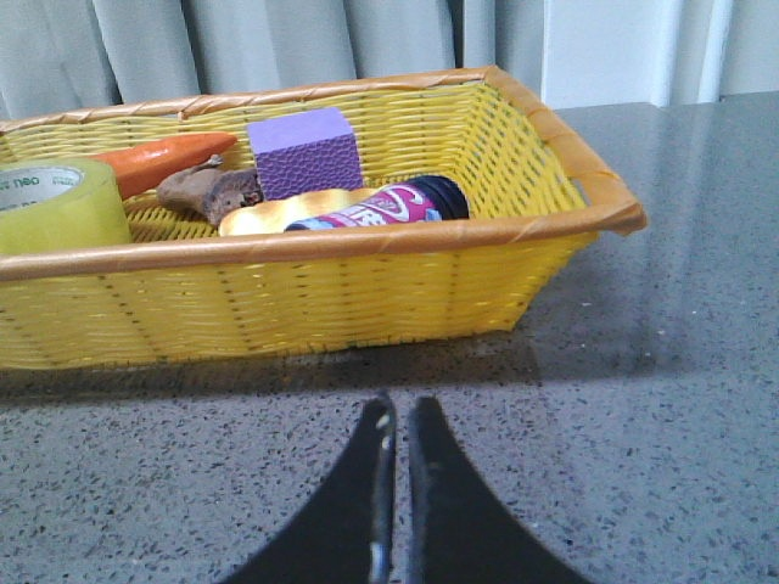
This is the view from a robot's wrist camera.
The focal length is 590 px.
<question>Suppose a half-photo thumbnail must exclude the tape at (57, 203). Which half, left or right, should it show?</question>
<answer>Right</answer>
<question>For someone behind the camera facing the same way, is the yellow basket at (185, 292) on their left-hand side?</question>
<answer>Yes</answer>
